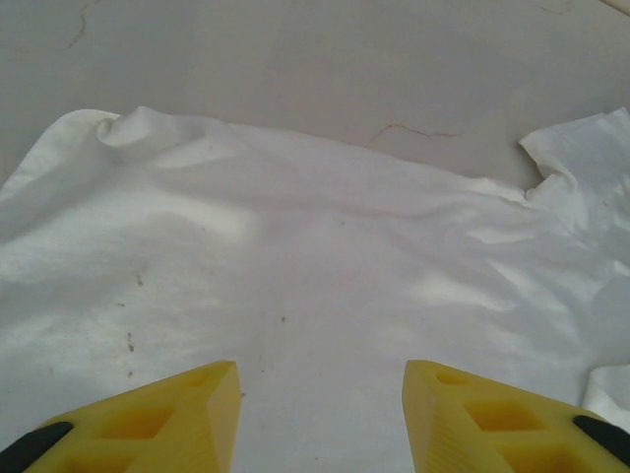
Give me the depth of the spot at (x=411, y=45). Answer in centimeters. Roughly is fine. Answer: about 34cm
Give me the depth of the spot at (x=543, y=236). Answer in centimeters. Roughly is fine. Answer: about 33cm
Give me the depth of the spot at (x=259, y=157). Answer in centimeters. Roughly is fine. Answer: about 26cm
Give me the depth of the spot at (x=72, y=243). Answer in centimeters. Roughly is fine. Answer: about 20cm
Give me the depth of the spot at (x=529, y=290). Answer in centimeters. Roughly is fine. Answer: about 31cm
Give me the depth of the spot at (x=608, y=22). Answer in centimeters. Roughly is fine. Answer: about 48cm
